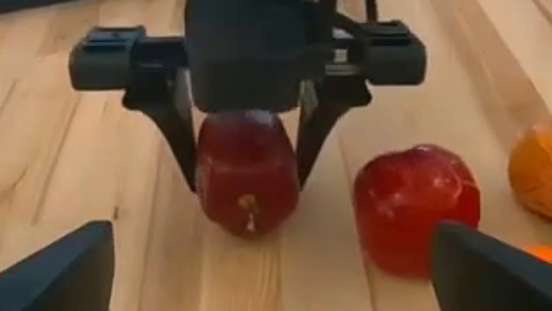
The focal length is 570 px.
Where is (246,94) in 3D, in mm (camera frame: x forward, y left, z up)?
(237, 13, 26)

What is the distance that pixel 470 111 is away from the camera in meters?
0.40

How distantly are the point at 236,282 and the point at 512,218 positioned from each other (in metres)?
0.16

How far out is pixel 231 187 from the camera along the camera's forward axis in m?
0.31

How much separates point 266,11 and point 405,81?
8.8 centimetres

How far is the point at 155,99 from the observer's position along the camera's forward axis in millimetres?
289

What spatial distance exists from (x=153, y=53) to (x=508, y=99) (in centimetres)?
24.6

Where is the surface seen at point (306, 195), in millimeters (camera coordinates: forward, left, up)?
(355, -18, -25)

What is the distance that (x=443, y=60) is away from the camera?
17.40 inches

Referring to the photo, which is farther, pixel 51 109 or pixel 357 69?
pixel 51 109

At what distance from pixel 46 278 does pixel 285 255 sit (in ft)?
0.83

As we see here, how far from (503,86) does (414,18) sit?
11.5 centimetres

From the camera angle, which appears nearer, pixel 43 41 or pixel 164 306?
pixel 164 306

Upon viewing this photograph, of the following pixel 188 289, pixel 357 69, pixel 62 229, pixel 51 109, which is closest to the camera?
pixel 357 69

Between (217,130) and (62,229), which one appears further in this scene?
(62,229)

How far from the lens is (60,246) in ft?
0.29

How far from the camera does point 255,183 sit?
310 millimetres

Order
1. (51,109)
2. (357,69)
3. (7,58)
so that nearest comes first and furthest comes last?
(357,69) < (51,109) < (7,58)

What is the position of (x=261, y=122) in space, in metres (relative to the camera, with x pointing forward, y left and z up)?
(0.320, 0.009, 0.019)

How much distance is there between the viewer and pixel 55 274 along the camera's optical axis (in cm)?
7.7

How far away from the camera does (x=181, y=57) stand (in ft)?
0.94

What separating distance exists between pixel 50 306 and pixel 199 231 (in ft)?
0.90

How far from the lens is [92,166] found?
0.40 metres
